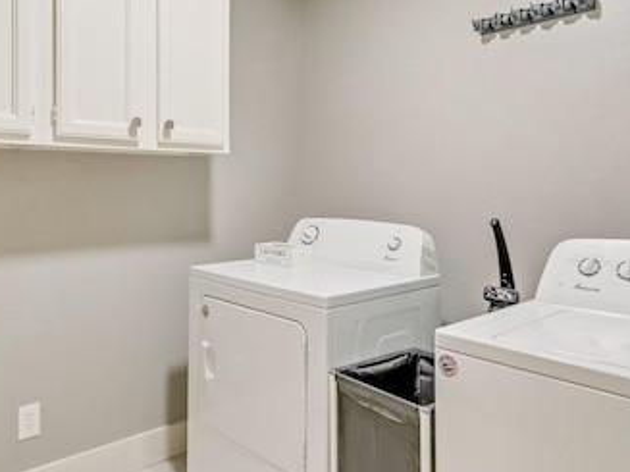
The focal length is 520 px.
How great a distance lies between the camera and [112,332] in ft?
7.13

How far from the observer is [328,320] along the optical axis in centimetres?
160

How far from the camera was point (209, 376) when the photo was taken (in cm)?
199

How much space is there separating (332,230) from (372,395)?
0.98m

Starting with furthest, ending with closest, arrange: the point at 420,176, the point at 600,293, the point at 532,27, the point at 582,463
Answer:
the point at 420,176 > the point at 532,27 > the point at 600,293 > the point at 582,463

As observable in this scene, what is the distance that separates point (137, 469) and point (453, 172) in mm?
1873

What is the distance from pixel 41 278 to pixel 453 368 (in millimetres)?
1526

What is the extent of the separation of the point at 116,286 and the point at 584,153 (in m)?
1.87

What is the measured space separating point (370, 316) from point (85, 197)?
4.03 ft

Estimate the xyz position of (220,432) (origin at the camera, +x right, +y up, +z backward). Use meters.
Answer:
(-0.36, -0.72, -1.96)

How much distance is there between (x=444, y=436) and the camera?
135 centimetres

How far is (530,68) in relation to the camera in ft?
6.61

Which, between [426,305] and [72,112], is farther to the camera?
[426,305]

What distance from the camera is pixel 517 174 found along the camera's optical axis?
209cm

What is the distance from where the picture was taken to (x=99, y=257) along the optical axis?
2.10m

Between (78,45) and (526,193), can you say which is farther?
(526,193)

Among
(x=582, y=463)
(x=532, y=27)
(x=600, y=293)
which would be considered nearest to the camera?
(x=582, y=463)

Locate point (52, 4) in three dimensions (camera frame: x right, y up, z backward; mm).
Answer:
(-870, 766, -1563)

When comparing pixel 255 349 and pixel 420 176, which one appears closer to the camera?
pixel 255 349

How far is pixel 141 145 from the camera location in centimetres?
185

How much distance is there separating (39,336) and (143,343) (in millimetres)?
466

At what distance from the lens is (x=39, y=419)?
6.46ft

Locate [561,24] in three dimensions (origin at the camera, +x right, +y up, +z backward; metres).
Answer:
(0.87, 0.77, -1.94)
